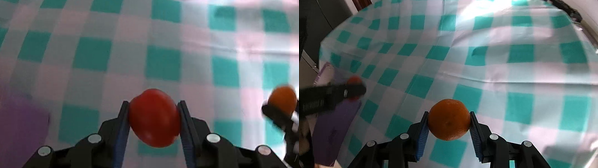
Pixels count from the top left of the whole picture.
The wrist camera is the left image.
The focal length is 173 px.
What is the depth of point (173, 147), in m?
0.221
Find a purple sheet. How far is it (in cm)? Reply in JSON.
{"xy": [16, 131], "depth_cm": 18.1}
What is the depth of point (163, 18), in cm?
30.4
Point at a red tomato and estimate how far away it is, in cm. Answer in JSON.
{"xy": [154, 121], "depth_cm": 10.1}
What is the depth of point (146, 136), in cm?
10.2
